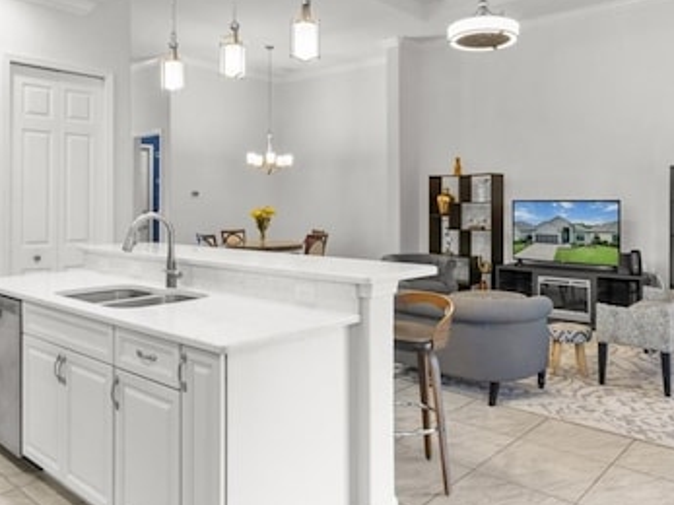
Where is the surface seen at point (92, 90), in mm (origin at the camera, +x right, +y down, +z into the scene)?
(-2057, -1379, 5240)

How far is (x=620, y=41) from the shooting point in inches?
230

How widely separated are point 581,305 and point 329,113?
4.82 meters

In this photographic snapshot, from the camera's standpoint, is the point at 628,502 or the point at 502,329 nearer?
the point at 628,502

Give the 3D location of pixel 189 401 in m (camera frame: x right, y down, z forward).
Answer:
(-0.46, 0.47, 2.01)

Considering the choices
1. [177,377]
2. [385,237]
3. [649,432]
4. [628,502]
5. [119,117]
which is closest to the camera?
[177,377]

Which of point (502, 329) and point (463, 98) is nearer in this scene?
point (502, 329)

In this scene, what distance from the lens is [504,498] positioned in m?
2.76

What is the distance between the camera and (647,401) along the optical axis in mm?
3955

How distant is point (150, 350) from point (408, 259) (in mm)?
4431

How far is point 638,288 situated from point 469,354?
2.35 meters

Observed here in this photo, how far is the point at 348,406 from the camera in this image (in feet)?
7.69

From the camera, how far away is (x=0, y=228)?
4.79m

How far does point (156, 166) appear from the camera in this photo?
908 centimetres

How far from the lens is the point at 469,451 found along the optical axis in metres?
3.25

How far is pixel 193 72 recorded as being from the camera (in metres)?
8.82

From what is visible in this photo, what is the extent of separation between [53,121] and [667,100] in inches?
215

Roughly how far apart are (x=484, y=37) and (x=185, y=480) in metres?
3.46

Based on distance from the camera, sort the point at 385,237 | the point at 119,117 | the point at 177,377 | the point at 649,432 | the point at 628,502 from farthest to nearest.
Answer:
the point at 385,237 > the point at 119,117 > the point at 649,432 > the point at 628,502 > the point at 177,377

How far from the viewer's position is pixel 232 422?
1926 mm

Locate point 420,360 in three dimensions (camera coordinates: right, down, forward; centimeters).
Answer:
(39, 49, 285)

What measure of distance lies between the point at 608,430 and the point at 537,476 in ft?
2.64

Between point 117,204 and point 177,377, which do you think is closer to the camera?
point 177,377
